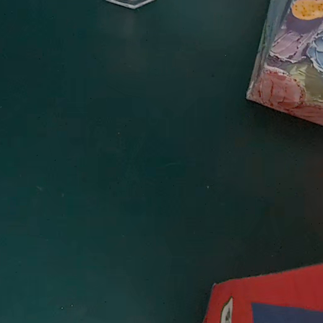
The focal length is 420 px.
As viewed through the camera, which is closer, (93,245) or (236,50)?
(93,245)

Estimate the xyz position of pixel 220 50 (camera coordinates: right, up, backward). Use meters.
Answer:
(0.059, 0.101, -0.405)

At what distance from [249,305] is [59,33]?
0.297m

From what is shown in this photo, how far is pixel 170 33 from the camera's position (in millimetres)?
410

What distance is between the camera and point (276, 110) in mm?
388

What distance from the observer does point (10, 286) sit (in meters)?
0.347

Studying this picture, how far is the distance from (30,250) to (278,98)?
0.750ft

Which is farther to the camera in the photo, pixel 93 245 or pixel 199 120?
pixel 199 120

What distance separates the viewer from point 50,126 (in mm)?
382

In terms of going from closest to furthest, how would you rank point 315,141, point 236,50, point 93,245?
point 93,245 → point 315,141 → point 236,50

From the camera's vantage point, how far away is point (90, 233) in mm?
358

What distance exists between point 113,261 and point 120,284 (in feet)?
0.058

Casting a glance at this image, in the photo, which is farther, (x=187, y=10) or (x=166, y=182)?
(x=187, y=10)

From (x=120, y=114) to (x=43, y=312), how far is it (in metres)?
0.157

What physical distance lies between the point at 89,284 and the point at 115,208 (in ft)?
0.187

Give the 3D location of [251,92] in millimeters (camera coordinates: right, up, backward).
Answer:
(84, 60, -377)

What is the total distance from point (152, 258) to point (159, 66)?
0.162m

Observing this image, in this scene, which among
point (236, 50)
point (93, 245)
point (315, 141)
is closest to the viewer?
point (93, 245)

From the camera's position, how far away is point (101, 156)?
0.375 metres

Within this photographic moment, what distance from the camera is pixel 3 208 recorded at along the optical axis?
1.192 ft

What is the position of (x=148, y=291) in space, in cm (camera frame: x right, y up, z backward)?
(-0.6, -9.6, -34.5)

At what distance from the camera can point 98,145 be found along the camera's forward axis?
378 millimetres

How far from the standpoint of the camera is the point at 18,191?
1.203 feet
